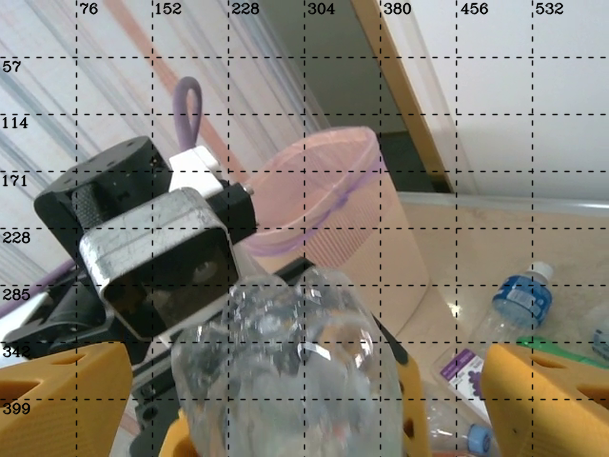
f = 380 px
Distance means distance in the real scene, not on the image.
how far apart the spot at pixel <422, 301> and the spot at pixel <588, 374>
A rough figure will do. Taking depth into account, the spot at pixel <422, 301> and the spot at pixel <588, 374> are 61 cm apart.
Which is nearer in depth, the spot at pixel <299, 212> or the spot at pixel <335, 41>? Comparing how far the spot at pixel <299, 212> and the spot at pixel <335, 41> are from the camera, the nearer is the spot at pixel <299, 212>.
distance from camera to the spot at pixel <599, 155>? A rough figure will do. In camera coordinates, the spot at pixel <599, 155> has a depth of 63 cm.
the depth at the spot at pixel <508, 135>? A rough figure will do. In this image, the depth of the spot at pixel <508, 135> is roughly 72 cm.
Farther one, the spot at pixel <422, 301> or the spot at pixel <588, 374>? Of the spot at pixel <422, 301> and the spot at pixel <588, 374>, the one sitting further away is the spot at pixel <422, 301>.
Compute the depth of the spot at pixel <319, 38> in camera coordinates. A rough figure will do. The distance between the camera and the spot at pixel <319, 38> comes out to 265 cm.
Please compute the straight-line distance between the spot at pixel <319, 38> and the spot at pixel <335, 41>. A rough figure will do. The vector from the spot at pixel <319, 38> to the spot at pixel <335, 41> has a length of 15 cm.
